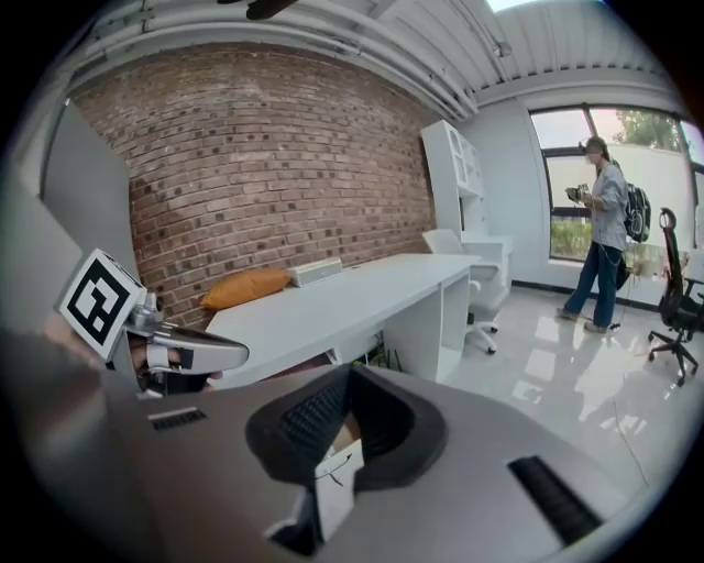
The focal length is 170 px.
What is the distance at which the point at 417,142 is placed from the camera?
128.3 centimetres

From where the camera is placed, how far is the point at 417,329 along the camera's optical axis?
2.759 feet

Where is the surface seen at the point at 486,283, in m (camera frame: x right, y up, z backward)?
(1.053, -0.005, -1.110)

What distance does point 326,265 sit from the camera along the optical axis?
0.789 meters

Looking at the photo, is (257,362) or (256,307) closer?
(257,362)

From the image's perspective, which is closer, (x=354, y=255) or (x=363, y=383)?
(x=363, y=383)

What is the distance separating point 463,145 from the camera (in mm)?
1294

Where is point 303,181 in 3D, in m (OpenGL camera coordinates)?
(-0.283, 0.554, -0.805)

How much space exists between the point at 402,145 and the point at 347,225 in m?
0.980

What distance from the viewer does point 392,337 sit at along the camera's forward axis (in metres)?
1.030

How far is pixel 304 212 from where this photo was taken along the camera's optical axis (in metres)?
0.841

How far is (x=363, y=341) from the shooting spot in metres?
1.099

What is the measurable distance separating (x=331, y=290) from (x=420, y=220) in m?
1.234

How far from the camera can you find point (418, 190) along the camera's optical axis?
4.451 feet

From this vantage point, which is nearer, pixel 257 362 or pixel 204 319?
pixel 257 362

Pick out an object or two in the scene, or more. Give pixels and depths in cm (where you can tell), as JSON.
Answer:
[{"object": "desk", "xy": [353, 290], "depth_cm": 57.2}, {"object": "person", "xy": [603, 236]}, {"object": "office chair", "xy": [673, 309]}]

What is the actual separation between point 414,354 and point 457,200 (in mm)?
1323

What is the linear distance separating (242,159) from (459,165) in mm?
1731
